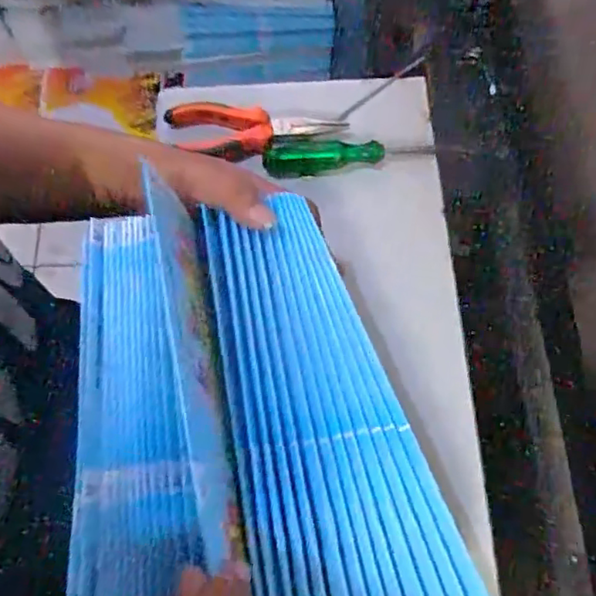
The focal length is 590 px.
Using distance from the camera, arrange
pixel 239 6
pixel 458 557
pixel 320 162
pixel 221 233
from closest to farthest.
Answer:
pixel 458 557 < pixel 221 233 < pixel 320 162 < pixel 239 6

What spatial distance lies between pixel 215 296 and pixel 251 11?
0.97 metres

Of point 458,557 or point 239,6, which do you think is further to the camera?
point 239,6

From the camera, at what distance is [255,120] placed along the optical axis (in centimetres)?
51.4

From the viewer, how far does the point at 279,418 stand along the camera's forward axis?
343mm

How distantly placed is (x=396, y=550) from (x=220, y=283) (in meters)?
0.18

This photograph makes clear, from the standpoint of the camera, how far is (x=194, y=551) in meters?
0.32

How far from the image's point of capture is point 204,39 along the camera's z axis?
1.22m

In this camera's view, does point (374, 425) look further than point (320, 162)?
No

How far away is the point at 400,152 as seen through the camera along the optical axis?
509 millimetres

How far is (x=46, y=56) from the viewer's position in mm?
1281

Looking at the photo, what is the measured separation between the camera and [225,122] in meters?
0.52

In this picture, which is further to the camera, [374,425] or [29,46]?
[29,46]

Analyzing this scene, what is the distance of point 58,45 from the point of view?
126.8 cm

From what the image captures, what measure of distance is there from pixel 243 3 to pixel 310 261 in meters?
0.98

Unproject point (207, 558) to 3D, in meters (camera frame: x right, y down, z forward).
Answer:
(-0.048, 0.139, 0.317)

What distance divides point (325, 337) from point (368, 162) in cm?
21.5

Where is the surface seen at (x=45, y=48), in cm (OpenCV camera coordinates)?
(-54.1, -53.6, 127.7)

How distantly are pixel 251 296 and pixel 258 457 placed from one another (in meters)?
0.10

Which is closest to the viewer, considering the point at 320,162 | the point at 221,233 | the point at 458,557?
the point at 458,557

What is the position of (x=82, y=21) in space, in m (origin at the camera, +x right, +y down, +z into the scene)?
(-0.448, -0.575, 1.235)

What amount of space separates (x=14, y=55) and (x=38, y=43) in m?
0.07

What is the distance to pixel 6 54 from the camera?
1.30 m
